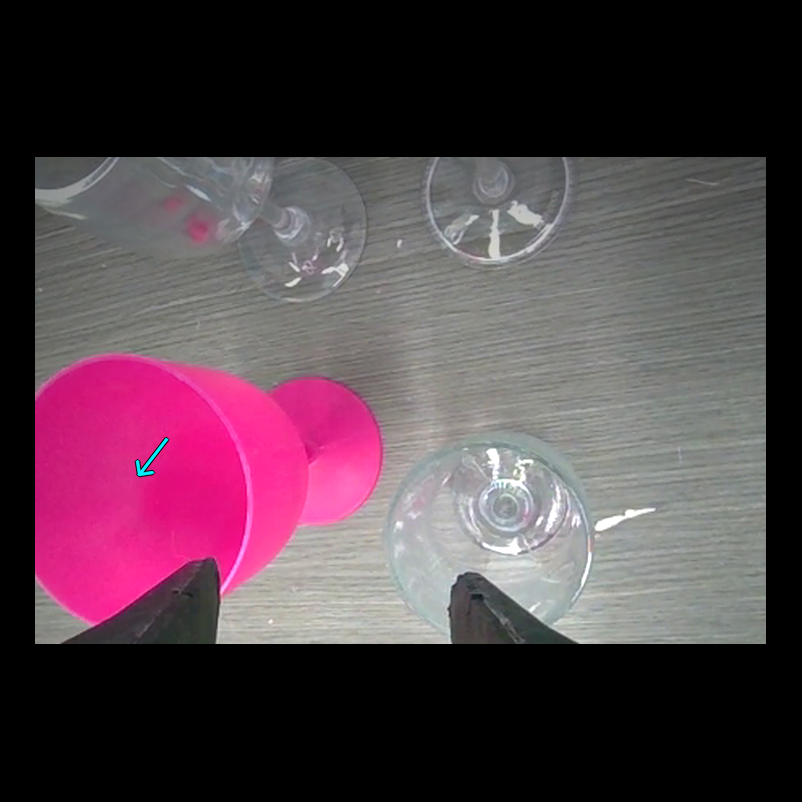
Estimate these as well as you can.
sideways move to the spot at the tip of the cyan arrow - Left 7.3 cm
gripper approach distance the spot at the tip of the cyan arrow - 9.0 cm
